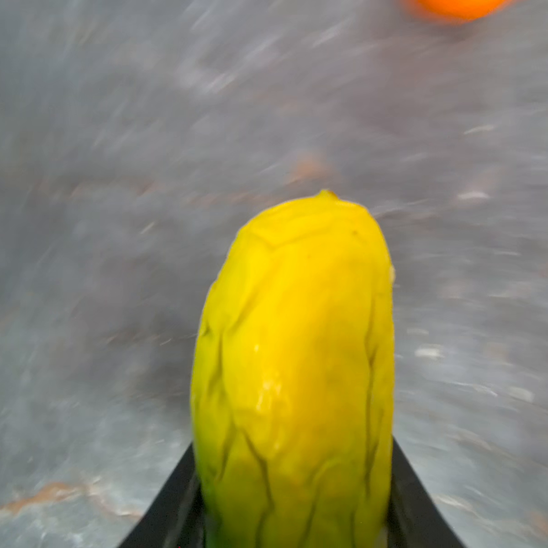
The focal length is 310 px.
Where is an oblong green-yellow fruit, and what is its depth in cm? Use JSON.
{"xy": [293, 377], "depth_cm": 5.9}
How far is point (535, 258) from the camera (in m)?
0.141
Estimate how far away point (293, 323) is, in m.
0.060
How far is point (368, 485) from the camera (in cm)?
6.3
